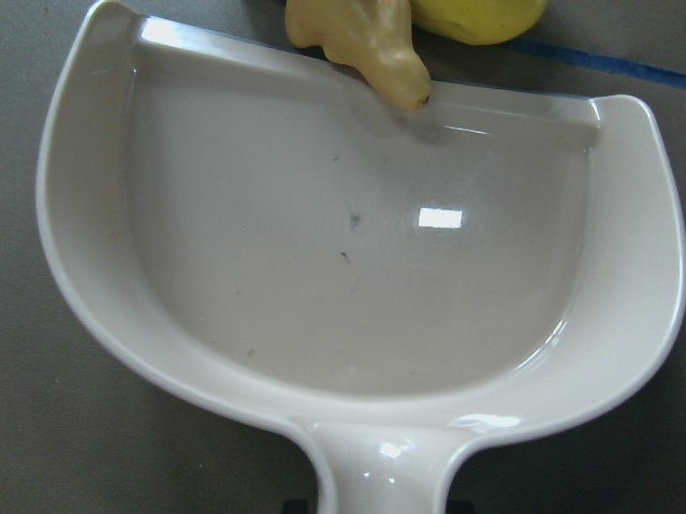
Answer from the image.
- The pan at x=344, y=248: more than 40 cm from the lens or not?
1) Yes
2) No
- 2) No
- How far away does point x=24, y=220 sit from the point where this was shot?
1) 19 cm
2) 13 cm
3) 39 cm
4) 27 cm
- 1) 19 cm
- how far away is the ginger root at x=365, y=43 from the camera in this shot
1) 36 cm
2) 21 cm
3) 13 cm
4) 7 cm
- 2) 21 cm
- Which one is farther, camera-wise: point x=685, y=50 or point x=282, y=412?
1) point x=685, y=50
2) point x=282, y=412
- 1) point x=685, y=50
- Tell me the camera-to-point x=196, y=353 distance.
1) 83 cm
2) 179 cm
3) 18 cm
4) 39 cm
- 3) 18 cm
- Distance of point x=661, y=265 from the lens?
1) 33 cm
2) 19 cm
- 2) 19 cm
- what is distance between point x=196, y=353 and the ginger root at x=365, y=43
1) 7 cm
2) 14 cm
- 2) 14 cm
